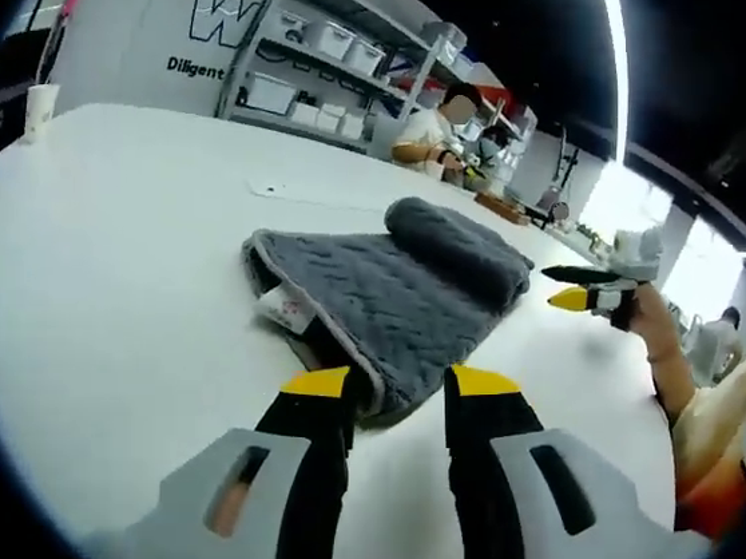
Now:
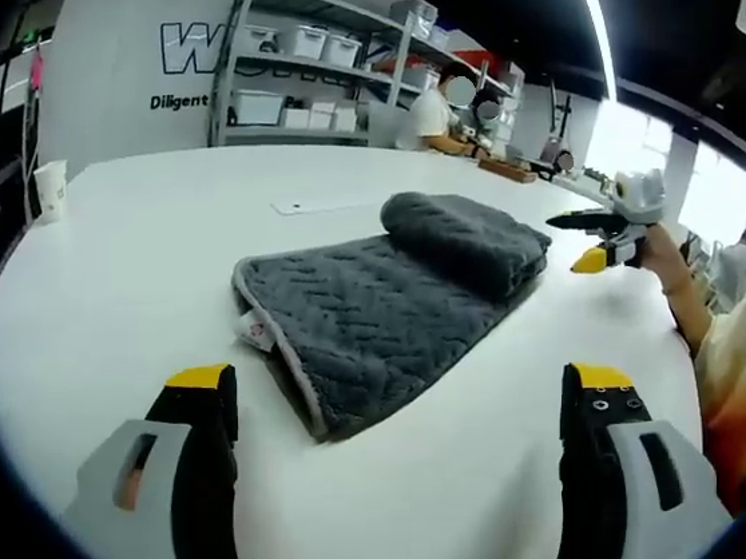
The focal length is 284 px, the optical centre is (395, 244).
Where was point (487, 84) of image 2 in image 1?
[499, 122]
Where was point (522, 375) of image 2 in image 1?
hidden
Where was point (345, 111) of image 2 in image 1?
[354, 118]
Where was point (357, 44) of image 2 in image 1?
[381, 54]
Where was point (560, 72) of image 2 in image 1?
[573, 125]
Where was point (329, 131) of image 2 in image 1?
[334, 134]
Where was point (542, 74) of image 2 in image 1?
[555, 123]
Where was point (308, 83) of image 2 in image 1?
[324, 82]
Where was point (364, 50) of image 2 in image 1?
[387, 61]
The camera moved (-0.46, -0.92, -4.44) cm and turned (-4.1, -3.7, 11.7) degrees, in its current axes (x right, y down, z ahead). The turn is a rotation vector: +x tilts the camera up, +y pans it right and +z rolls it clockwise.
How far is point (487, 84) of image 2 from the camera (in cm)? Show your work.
In image 1: (499, 122)
Lens distortion: too large to triangulate
Estimated depth ≈ 370.7 cm
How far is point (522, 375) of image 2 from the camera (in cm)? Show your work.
In image 1: hidden, so can't triangulate
Estimated depth ≈ 18.5 cm
